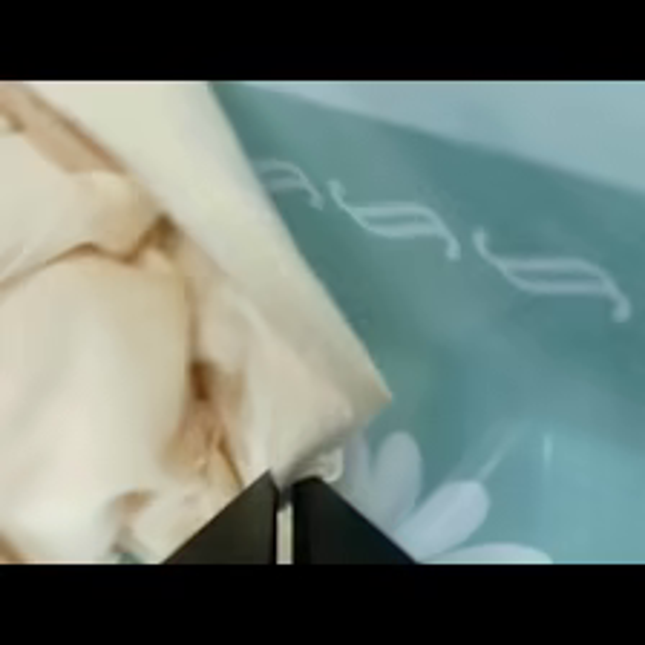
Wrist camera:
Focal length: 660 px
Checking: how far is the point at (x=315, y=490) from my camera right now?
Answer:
0.173 m
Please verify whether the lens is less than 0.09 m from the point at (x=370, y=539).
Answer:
nope
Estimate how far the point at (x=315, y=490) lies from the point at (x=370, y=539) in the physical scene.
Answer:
0.033 m
